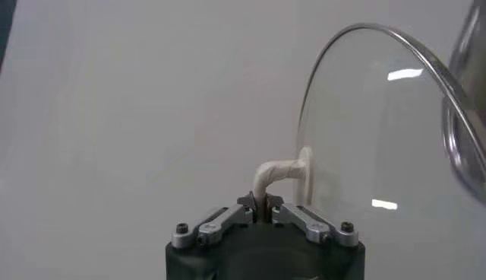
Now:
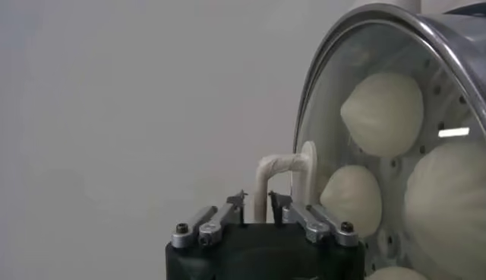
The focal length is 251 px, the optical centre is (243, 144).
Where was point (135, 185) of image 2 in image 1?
[269, 108]
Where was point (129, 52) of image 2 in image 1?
out of view
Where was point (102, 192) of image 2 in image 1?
[242, 110]
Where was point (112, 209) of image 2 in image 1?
[248, 125]
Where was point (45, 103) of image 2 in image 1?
[208, 34]
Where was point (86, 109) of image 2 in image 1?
[238, 41]
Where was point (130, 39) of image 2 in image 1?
out of view
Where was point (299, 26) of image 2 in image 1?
out of view
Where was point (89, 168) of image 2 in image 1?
[235, 89]
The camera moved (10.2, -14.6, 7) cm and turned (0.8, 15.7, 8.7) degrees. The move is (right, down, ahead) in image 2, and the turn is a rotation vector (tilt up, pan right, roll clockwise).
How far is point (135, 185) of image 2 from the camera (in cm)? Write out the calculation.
In image 1: (269, 108)
Lens distortion: small
Corrected for the turn = (269, 108) rotated by (-0.8, -15.7, -8.7) degrees = (194, 113)
Parallax in y = 113 - 185 = -72 px
Pixels from centre = 113 - 144 = -31 px
Depth = (focal length * move down - pixels from centre * move ahead) / parallax = (251 * (-14.6) - (-31) * 7) / (-72) = (-3664.6 - (-217)) / (-72) = -3447.6 / (-72) = 47.9 cm
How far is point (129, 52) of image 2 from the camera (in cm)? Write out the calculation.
In image 1: out of view, so can't triangulate
Depth by eye ≈ 50.7 cm
